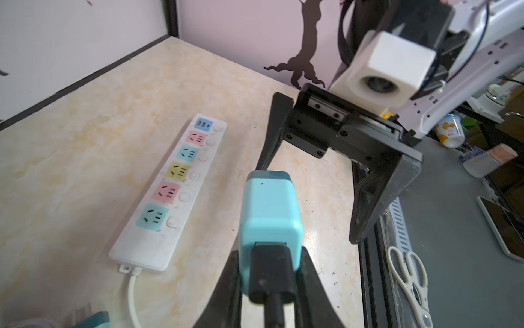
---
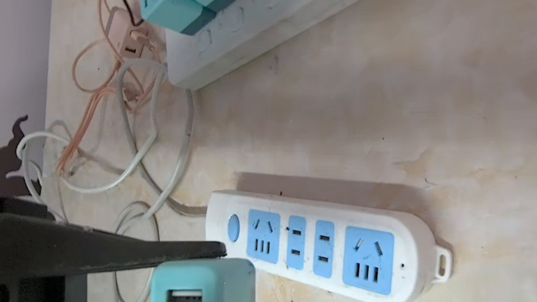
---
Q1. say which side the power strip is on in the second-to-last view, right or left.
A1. Left

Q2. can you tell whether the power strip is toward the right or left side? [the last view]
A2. Right

